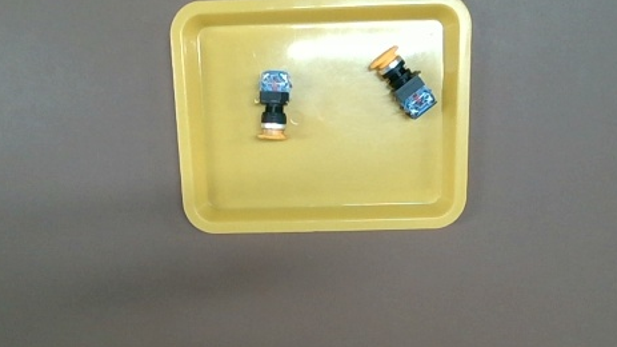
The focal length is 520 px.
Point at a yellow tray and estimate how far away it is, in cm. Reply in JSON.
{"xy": [332, 182], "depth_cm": 62.6}
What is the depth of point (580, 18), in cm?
57.5
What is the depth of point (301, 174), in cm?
62.5
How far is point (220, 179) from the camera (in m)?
0.630
